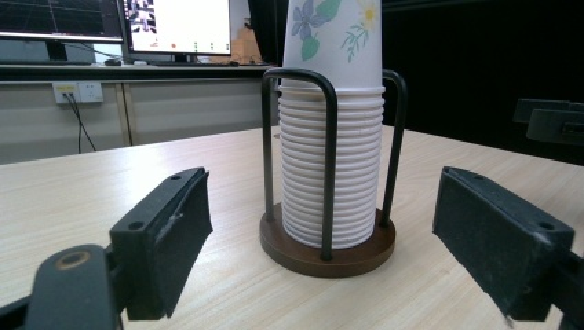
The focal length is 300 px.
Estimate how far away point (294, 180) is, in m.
0.202
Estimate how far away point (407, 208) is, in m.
0.294
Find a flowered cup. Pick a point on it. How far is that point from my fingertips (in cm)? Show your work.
Where the fingertips would meet: pixel (317, 184), depth ≈ 11.4 cm
Flowered cup: pixel (334, 29), depth ≈ 16.7 cm
Forward = object depth - fingertip depth = 16.7 - 11.4 = 5.3 cm
Right of the fingertips ≈ 1.4 cm
Down from the fingertips ≈ -8.4 cm
Total distance = sqrt(forward^2 + right^2 + down^2) = sqrt(5.3^2 + 1.4^2 + (-8.4)^2) = 10.0 cm
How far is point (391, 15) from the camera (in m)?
0.882
